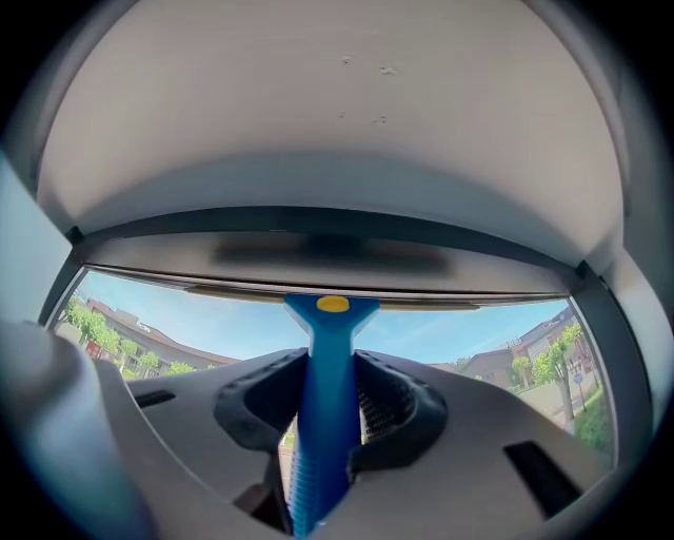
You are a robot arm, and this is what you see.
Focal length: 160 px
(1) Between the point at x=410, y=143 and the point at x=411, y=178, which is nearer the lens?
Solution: the point at x=410, y=143
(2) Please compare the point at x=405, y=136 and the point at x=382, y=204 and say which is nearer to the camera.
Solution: the point at x=405, y=136
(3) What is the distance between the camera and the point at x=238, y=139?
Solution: approx. 4.2 in
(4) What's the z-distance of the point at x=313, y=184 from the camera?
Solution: approx. 5.6 in
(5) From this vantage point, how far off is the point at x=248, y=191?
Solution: approx. 5.7 in
